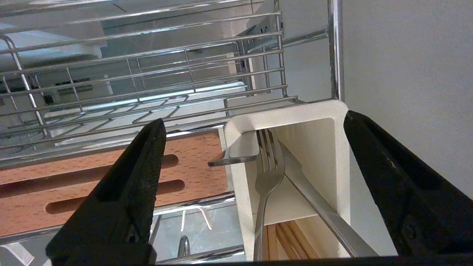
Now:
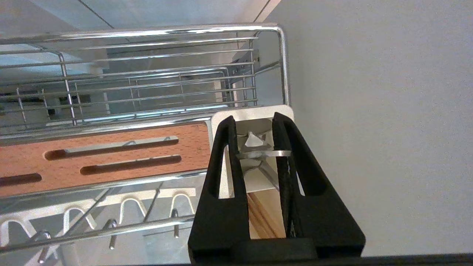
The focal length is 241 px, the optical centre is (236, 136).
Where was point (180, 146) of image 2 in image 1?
[181, 168]
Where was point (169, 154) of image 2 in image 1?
[166, 180]
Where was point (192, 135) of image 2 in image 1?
[198, 151]
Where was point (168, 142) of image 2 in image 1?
[164, 163]
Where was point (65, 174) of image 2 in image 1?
[27, 214]
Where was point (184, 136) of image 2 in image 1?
[186, 154]
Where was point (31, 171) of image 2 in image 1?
out of view
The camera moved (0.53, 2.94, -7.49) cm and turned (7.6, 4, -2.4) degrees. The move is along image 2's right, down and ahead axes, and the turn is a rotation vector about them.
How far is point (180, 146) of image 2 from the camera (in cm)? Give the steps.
In image 1: (181, 168)
Lens distortion: small
Without the rotation = (181, 168) rotated by (-7.6, -4, 2.4) degrees = (159, 199)
Shift in y = 199 − 146 = 53 px
Pixels from centre = 199 − 136 = 63 px
Depth = (focal length × move down − pixels from centre × move ahead) ÷ shift = (241 × 2.94 − 63 × (-7.49)) ÷ 53 = (708.54 − (-471.87)) ÷ 53 = 1180.41 ÷ 53 = 22.3 cm
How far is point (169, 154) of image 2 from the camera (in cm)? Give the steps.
In image 1: (166, 180)
Lens distortion: small
Without the rotation = (166, 180) rotated by (-7.6, -4, 2.4) degrees = (142, 212)
Shift in y = 212 − 154 = 58 px
Pixels from centre = 212 − 136 = 76 px
Depth = (focal length × move down − pixels from centre × move ahead) ÷ shift = (241 × 2.94 − 76 × (-7.49)) ÷ 58 = (708.54 − (-569.24)) ÷ 58 = 1277.78 ÷ 58 = 22.0 cm
